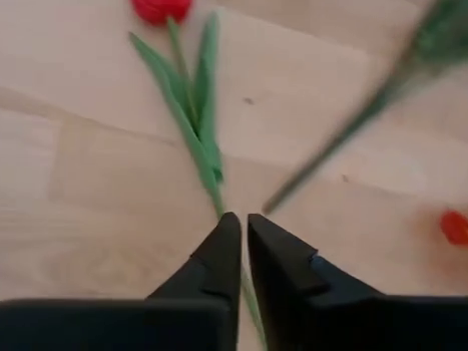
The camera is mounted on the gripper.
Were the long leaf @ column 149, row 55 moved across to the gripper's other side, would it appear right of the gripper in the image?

yes

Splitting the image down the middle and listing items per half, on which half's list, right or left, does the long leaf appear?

left

